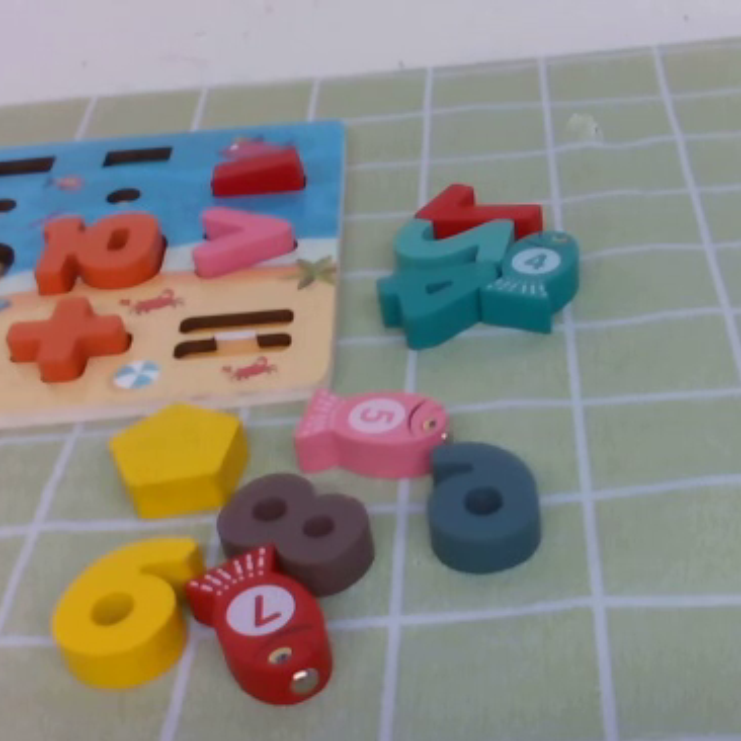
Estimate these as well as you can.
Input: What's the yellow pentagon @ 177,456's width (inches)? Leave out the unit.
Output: 1.3
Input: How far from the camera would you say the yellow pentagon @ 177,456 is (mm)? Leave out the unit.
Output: 316
